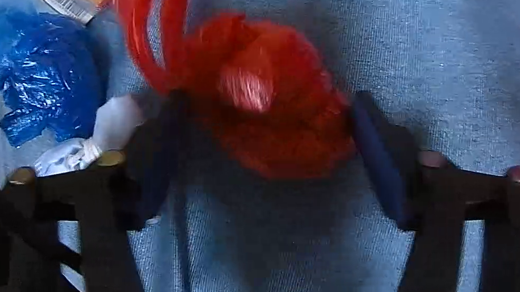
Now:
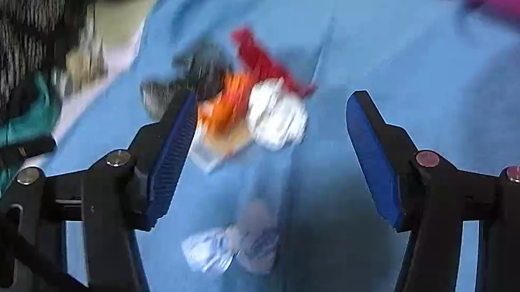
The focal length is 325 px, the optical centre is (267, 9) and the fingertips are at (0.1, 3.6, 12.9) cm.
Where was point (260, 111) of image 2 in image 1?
out of view
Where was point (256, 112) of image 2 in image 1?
out of view
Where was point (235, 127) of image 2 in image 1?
out of view
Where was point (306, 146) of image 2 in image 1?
out of view
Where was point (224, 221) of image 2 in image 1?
[84, 129]
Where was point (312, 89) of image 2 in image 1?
out of view
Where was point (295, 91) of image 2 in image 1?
out of view
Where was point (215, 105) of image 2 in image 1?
out of view
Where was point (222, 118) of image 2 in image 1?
out of view
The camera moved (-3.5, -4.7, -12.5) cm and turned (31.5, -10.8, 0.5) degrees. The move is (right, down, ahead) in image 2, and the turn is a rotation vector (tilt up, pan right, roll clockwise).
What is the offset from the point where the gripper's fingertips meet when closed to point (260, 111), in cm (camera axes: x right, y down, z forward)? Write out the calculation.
In image 1: out of view, so can't triangulate
Estimated depth: about 28.9 cm
Right of the camera: about -0.6 cm
Down from the camera: about 9.4 cm
Offset = (right, down, depth) - fingertips = (-0.6, 9.4, 28.9) - (0.1, 3.6, 12.9) = (-0.7, 5.8, 16.0) cm
Between the fingers? no
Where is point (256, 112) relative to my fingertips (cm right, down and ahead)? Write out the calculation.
In image 1: out of view, so can't triangulate
Estimated depth: about 29.0 cm
Right of the camera: about -1.1 cm
Down from the camera: about 9.6 cm
Offset = (right, down, depth) - fingertips = (-1.1, 9.6, 29.0) - (0.1, 3.6, 12.9) = (-1.2, 6.0, 16.1) cm
Between the fingers? no
